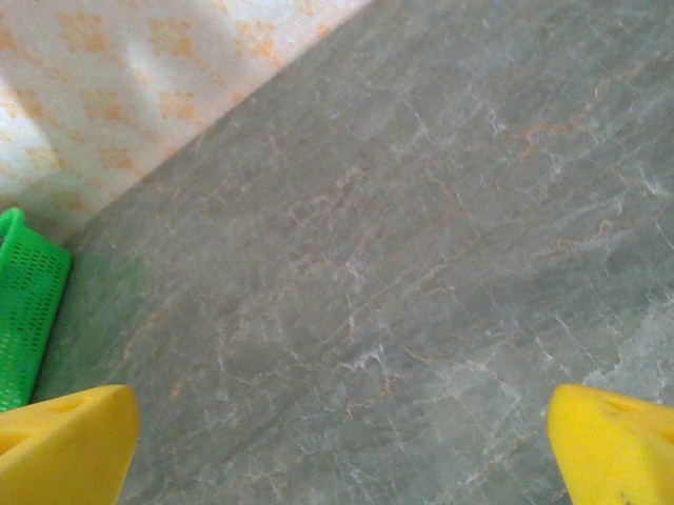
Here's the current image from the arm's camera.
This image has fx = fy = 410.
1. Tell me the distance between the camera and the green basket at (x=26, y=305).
That's 21.8 inches.
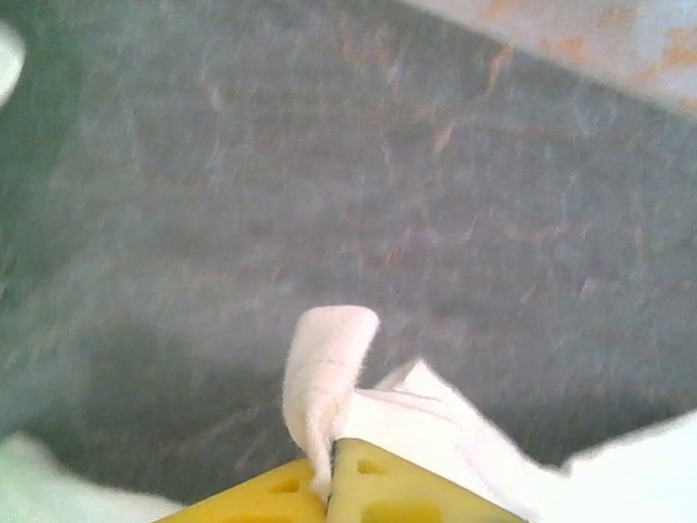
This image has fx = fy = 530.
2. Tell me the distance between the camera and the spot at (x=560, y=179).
That's 14.2 inches.
